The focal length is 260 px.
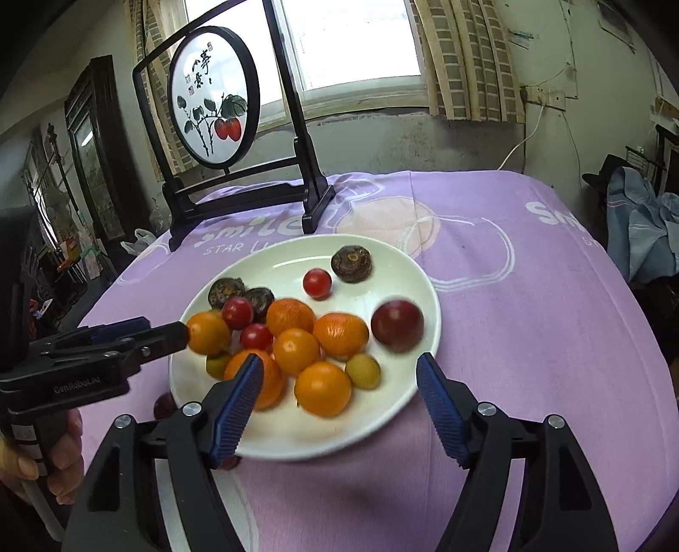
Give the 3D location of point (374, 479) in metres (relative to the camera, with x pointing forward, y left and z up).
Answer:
(0.138, -0.022, -0.124)

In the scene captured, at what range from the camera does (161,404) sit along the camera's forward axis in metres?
0.169

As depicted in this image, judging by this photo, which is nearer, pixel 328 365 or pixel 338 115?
pixel 328 365

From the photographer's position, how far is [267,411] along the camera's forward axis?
18.4 cm

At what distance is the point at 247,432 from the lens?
0.167m

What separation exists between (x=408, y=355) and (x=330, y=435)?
8.4cm

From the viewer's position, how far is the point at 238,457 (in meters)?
0.161

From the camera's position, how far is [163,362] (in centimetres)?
24.8

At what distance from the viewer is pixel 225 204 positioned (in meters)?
0.490

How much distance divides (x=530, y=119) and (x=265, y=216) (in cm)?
101.5

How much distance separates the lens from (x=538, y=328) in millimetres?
182

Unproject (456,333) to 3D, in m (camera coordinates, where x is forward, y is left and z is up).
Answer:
(0.206, -0.099, -0.038)

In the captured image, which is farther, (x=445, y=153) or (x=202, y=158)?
(x=445, y=153)

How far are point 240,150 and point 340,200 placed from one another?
0.675 feet

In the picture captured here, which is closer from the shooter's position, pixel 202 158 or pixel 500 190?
pixel 500 190

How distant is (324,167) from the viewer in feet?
3.340

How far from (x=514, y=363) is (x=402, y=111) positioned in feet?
3.148

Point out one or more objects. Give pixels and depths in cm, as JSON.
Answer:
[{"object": "black-framed round painted screen", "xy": [212, 97], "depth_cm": 32.3}, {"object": "purple printed cloth", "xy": [530, 305], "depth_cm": 20.2}]
